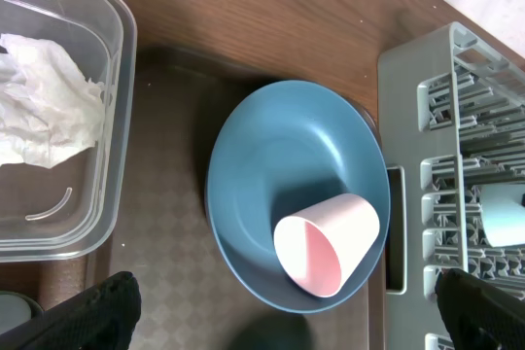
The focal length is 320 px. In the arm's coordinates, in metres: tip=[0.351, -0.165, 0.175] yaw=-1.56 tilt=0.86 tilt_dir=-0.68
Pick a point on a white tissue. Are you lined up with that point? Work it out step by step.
White tissue: pixel (38, 107)
Going straight down, the gripper lands at: (144, 250)
Error right in the image: about -0.071 m
Error up in the image: about 0.078 m
Image right, in the arm's axes = (cos(yaw), sin(yaw)) = (cos(-1.56), sin(-1.56)) = (0.011, -1.000)
Image up, in the arm's axes = (-sin(yaw), cos(yaw)) = (1.000, 0.011)
Move = error right * image right + error up * image up = -0.071 * (0.011, -1.000) + 0.078 * (1.000, 0.011) = (0.077, 0.072) m
Goal = tip + move = (0.351, -0.165) + (0.077, 0.072) = (0.428, -0.093) m
Distance to move = sqrt(0.077^2 + 0.072^2) = 0.105 m
Lined up (within 0.02 m)? 0.105 >= 0.02, so no
